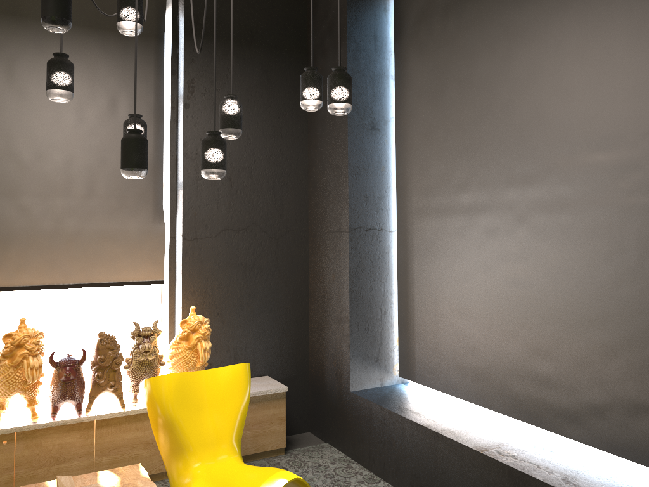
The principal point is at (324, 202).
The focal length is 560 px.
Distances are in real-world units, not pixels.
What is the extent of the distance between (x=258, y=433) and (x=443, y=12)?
133 inches

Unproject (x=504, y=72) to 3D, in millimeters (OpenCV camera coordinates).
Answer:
(1130, -819, 3525)

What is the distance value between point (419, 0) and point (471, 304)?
231 cm

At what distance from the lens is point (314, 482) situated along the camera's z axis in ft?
12.5

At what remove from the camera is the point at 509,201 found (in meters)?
3.46

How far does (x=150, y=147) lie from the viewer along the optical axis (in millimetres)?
4520

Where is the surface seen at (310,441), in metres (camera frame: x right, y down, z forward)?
(-0.11, 1.96, 4.60)

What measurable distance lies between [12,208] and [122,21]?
20.7 meters

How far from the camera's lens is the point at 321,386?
15.2ft

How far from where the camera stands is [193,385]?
3321 millimetres

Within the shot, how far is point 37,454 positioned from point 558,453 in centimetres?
309

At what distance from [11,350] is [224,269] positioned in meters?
1.61

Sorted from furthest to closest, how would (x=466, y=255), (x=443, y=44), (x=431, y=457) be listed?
1. (x=443, y=44)
2. (x=466, y=255)
3. (x=431, y=457)

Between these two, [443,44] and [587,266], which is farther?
[443,44]

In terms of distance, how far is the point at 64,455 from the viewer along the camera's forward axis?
356 centimetres

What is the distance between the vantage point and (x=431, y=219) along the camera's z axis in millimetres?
4111

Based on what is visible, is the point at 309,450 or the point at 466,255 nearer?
the point at 466,255

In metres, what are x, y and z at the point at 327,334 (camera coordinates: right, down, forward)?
(0.03, 1.07, 4.56)

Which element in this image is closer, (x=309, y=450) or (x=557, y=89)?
(x=557, y=89)

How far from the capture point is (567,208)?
3.09 m

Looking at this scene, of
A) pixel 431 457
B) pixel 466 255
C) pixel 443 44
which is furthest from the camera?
pixel 443 44

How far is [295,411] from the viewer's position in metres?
4.76

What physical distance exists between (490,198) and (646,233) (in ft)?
3.42
